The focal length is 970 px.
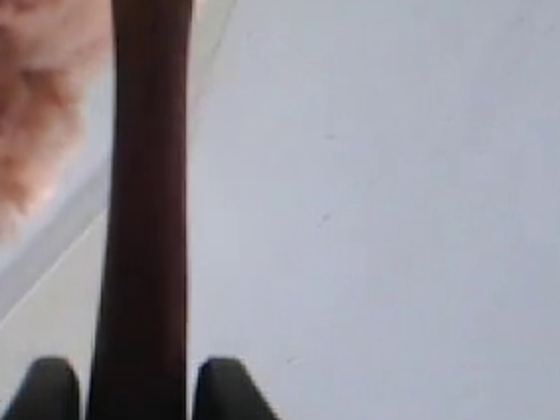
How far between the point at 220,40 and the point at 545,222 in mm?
208

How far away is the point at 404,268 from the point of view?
1.860 ft

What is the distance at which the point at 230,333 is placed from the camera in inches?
25.30

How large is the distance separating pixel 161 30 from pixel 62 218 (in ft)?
1.401

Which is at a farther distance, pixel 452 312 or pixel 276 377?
pixel 276 377

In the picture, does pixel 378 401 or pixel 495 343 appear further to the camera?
pixel 378 401

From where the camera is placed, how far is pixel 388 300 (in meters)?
0.577

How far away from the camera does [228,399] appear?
0.105 meters

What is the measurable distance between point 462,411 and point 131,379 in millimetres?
492

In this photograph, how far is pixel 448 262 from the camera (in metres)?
0.553

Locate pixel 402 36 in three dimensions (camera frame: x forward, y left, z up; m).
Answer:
(0.530, -0.064, 0.092)

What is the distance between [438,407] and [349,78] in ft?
0.635

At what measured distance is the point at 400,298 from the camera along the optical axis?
0.573 m

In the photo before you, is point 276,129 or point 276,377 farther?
point 276,377

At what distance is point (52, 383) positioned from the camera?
105 mm

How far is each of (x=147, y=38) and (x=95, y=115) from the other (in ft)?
1.290

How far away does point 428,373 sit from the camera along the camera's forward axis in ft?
1.894

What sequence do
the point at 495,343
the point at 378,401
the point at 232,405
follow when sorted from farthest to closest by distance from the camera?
the point at 378,401 → the point at 495,343 → the point at 232,405

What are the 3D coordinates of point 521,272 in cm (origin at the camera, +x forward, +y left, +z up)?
(53.4, -12.3, -3.2)

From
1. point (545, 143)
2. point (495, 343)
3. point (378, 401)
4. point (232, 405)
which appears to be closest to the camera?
point (232, 405)

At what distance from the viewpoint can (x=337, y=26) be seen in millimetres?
547

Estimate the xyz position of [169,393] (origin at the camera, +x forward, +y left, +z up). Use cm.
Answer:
(10.5, 1.2, -2.0)

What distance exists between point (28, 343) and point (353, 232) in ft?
0.676
